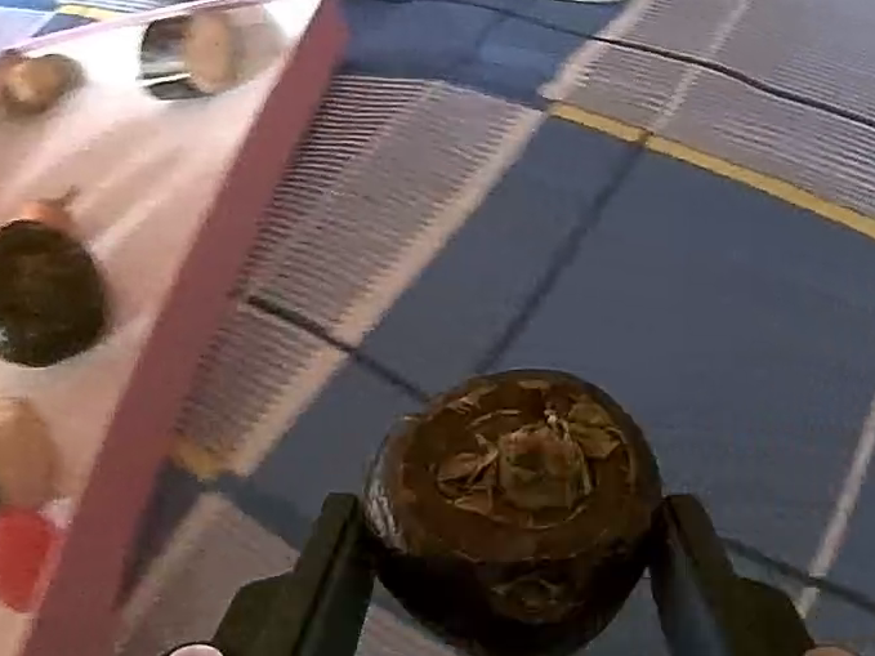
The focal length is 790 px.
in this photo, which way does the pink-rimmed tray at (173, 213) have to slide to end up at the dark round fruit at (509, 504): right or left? Right
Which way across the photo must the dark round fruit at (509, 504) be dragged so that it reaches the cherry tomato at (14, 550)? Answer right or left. Left
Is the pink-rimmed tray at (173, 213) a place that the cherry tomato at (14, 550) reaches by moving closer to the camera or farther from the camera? Farther
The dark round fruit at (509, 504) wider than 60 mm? No
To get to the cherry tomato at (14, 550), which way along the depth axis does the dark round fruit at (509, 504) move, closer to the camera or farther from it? Farther
